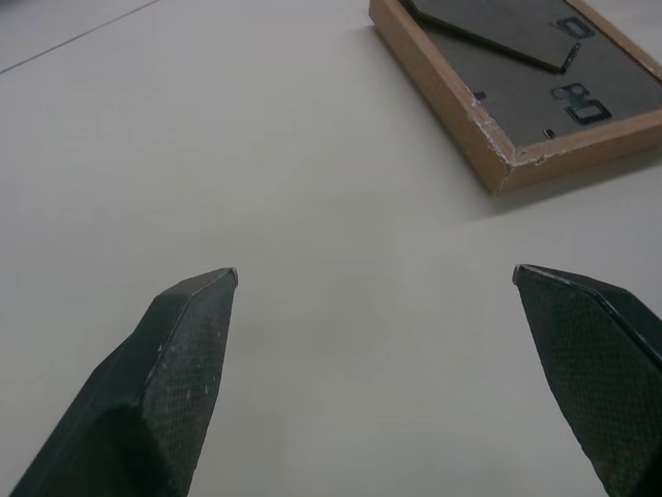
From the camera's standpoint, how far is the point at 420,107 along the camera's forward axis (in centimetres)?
23.0

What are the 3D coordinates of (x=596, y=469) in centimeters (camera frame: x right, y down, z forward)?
(4.7, 3.9, 7.2)

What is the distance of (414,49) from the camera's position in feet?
0.760

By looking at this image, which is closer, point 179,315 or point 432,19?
point 179,315

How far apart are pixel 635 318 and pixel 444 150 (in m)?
0.159

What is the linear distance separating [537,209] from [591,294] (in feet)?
0.423

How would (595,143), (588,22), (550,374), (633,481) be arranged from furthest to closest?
(588,22) → (595,143) → (550,374) → (633,481)

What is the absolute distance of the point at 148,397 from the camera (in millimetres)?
57

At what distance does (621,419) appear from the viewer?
66 millimetres

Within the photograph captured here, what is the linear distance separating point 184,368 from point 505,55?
0.246 metres

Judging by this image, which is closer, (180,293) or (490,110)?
(180,293)

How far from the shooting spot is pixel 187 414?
6.8 centimetres

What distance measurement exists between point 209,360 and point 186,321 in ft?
0.042

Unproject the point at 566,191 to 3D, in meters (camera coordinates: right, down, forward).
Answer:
(0.115, -0.029, 0.197)

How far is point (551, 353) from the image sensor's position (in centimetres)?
8.5

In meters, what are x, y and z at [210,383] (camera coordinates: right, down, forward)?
(-0.023, 0.026, 0.079)

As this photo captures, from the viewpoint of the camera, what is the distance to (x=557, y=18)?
0.848 ft

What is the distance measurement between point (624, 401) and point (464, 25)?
0.237 metres

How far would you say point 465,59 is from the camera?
226mm

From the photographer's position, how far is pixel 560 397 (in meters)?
0.082

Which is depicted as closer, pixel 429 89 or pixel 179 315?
pixel 179 315

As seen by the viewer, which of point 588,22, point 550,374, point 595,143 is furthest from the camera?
point 588,22

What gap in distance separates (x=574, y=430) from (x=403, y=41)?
227 millimetres
